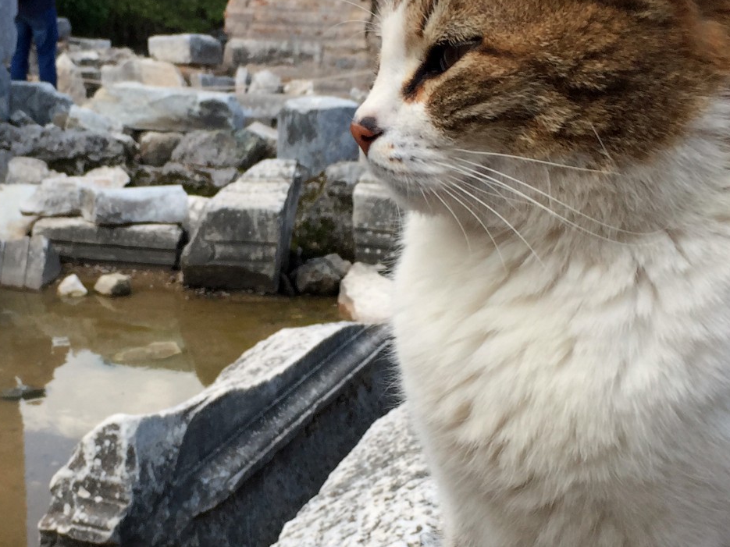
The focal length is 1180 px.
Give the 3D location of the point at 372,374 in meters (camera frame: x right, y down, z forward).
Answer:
(0.02, 0.36, 4.27)

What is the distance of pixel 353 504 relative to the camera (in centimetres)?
285

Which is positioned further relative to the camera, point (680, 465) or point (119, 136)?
point (119, 136)

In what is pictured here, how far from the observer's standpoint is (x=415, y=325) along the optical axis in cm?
150

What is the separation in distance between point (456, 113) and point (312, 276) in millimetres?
5673

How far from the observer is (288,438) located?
378 cm

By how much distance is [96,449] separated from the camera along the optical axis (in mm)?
3311

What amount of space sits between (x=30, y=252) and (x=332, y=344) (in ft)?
11.0

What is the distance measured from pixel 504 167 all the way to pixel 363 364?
282cm

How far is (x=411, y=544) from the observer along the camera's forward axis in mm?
2524

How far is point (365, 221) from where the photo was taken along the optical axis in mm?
7029

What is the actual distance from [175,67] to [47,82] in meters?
4.34

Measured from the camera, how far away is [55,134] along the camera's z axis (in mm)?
8262

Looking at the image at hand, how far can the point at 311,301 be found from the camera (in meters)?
6.98

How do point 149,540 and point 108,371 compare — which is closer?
point 149,540

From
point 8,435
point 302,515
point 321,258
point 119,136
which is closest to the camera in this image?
point 302,515

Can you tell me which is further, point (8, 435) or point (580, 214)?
point (8, 435)

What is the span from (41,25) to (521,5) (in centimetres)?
966

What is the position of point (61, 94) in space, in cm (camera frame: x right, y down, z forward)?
(-243, -143, 931)

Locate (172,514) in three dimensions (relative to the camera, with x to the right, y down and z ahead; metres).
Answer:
(-0.55, 0.69, 3.34)

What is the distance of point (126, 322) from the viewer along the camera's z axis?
6407 millimetres

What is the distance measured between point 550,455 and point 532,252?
24 centimetres

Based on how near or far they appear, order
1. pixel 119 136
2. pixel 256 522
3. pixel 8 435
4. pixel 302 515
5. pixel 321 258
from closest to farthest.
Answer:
pixel 302 515
pixel 256 522
pixel 8 435
pixel 321 258
pixel 119 136
